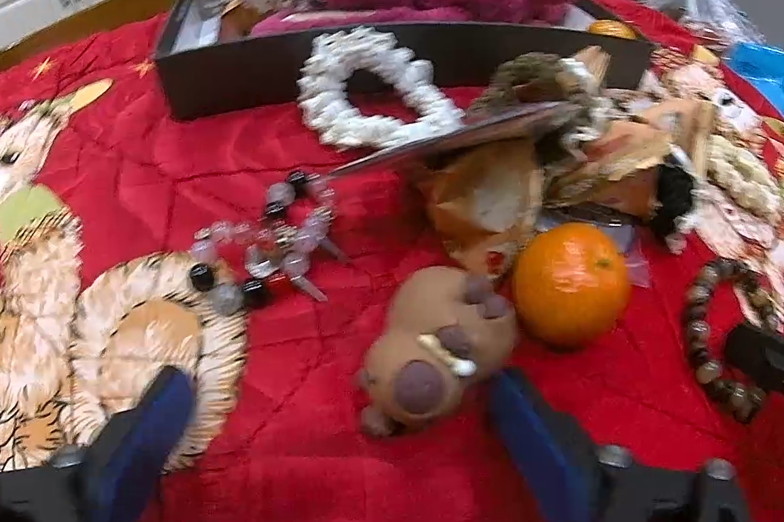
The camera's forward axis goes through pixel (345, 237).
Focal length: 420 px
[request] Where would the small brown toy animal be in the camera's coordinate system (x right, y down, z forward)? Give x, y, z in mm.
[reply] (22, 26, 95)
[request] Report x, y, z in mm for the white scrunchie, relative to the camera, with axes x right, y down, z forward.
[reply] (18, -76, 194)
